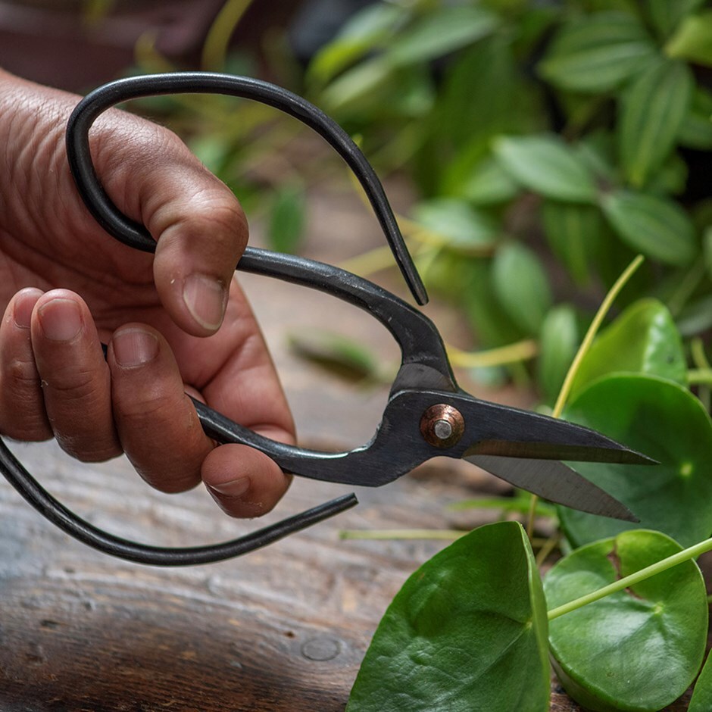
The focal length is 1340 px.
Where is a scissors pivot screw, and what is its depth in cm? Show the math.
Pixel: (442, 426)
Edges: (420, 423), (464, 427)
Size in the image = sqrt((464 - 420)**2 + (427 - 423)**2) = 44 px
Physical size ~ 1.1 cm
Distance = focal length * physical size / size in the image = 1340 * 1.1 / 44 = 33.5 cm
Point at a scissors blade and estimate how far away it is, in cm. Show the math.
Pixel: (538, 436)
Edges: (466, 420), (655, 462)
Size in the image = sqrt((655 - 466)**2 + (462 - 420)**2) = 194 px
Physical size ~ 5.0 cm
Distance = focal length * physical size / size in the image = 1340 * 5.0 / 194 = 34.5 cm
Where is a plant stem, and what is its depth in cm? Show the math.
Pixel: (583, 352)
Edges: (526, 532), (640, 254)
Size in the image = sqrt((640 - 526)**2 + (532 - 254)**2) = 300 px
Physical size ~ 8.7 cm
Distance = focal length * physical size / size in the image = 1340 * 8.7 / 300 = 38.9 cm
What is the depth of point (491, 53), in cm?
58.9
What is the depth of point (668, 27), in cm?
49.6
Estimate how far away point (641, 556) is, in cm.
34.6
